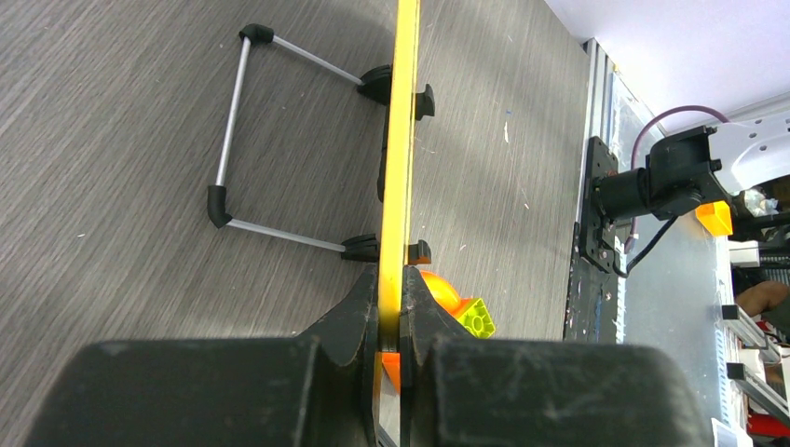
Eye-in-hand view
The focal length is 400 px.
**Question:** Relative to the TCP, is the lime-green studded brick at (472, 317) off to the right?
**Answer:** yes

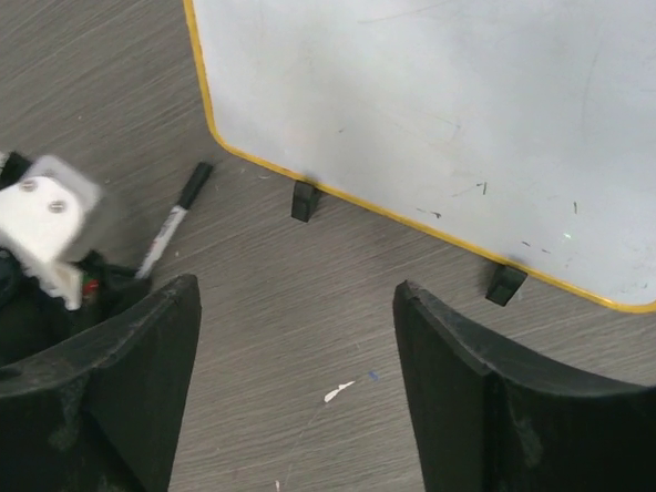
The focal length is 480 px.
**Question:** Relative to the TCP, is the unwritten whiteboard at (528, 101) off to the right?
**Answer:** yes

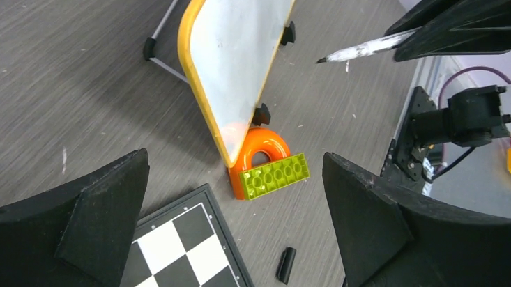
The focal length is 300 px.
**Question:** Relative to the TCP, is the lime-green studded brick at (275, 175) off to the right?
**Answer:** yes

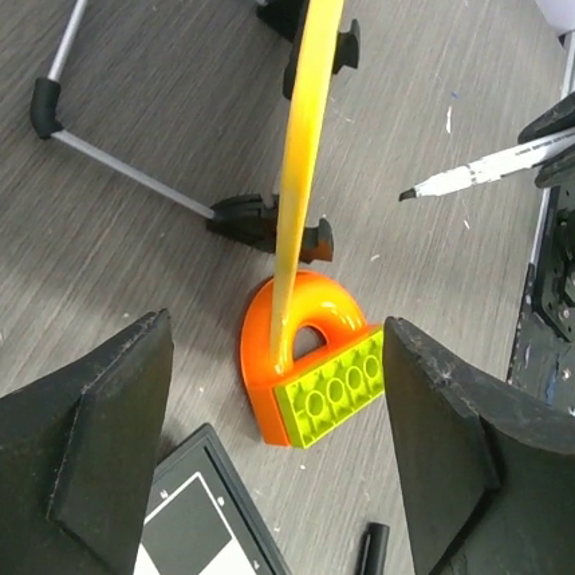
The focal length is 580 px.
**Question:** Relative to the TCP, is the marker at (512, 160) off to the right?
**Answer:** yes

